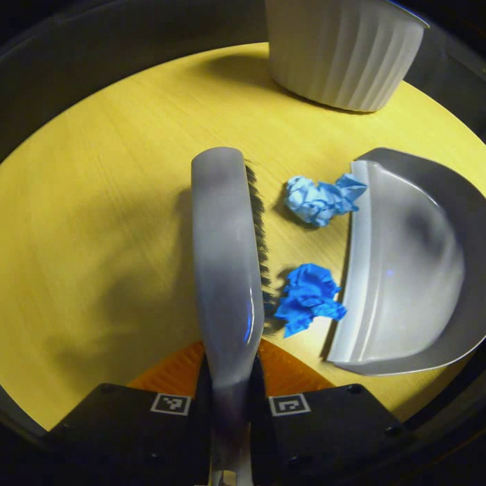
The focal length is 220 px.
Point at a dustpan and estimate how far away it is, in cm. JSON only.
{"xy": [407, 269], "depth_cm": 14.3}
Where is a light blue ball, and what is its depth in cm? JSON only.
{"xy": [320, 198], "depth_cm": 14.0}
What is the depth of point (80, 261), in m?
0.162
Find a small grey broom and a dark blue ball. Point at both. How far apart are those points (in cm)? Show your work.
Small grey broom: at (224, 248), depth ≈ 11.2 cm
Dark blue ball: at (306, 307), depth ≈ 12.4 cm
Gap in the image plane ≈ 6.4 cm
Depth gap = 12.4 - 11.2 = 1.2 cm
Total distance = √(gap in the image plane² + depth gap²) = √(6.4² + 1.2²) = 6.5 cm
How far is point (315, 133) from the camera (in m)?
0.202
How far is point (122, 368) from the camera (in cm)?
13.0
